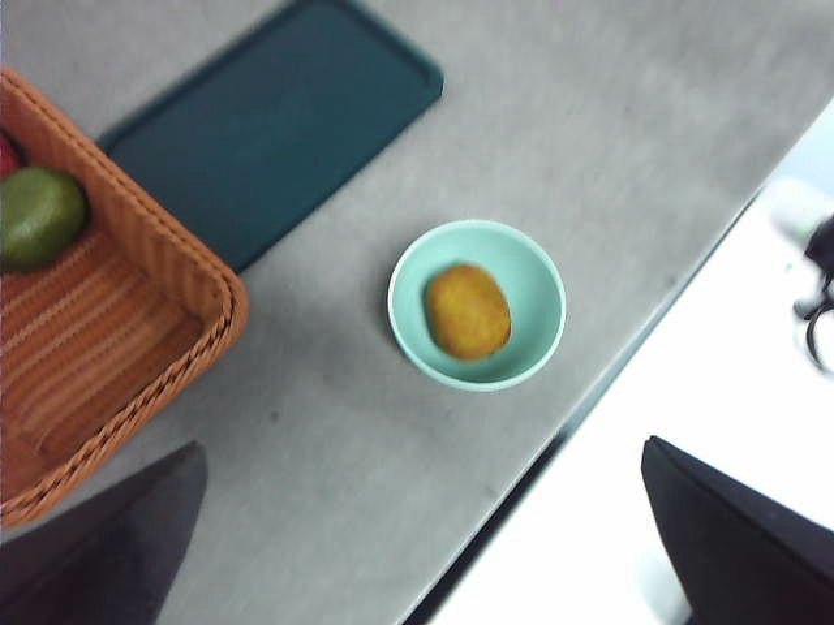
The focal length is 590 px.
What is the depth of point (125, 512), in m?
0.094
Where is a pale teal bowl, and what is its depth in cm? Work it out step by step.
Position in the image: (523, 267)
Edges: (388, 305), (564, 305)
Apparent size = 564 - 388 = 176 px
Actual size ≈ 12.0 cm
Distance from the camera = focal length × actual size / apparent size = 590 × 12.0 / 176 = 40.2 cm
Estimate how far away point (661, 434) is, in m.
0.432
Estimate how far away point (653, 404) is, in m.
0.440
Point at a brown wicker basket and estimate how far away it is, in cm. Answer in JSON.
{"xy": [111, 328], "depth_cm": 41.9}
